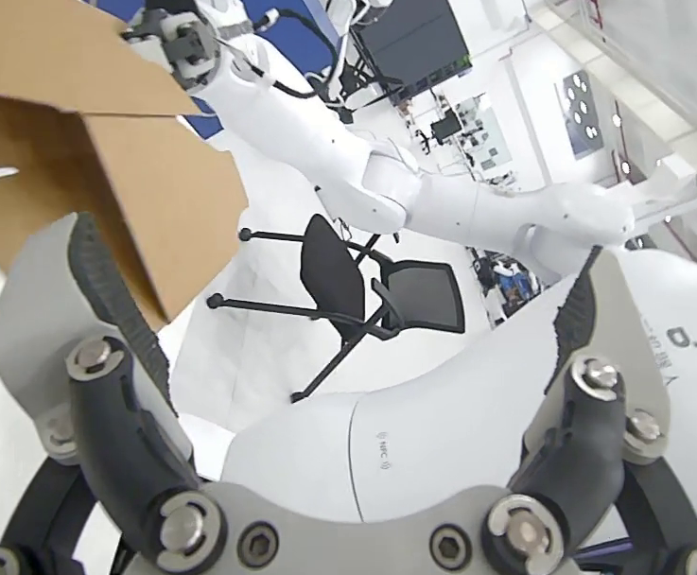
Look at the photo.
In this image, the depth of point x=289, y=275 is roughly 2.34 m.
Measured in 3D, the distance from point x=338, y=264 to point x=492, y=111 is 5.65 m.
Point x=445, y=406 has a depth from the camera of 0.50 m.
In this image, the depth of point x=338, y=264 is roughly 1.88 m.
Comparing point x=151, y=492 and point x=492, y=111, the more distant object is point x=492, y=111.
